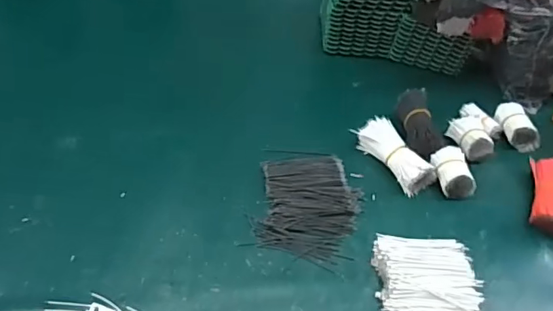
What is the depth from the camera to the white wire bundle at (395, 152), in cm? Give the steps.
Edge pixels: (365, 123), (425, 188)
Actual size parallel to the image plane ≈ 10.3 cm
Size in pixels = sqrt((425 - 365)^2 + (188 - 123)^2) = 88 px
Focal length ≈ 470 px
Depth = focal length * actual size / size in pixels = 470 * 10.3 / 88 = 55.0 cm
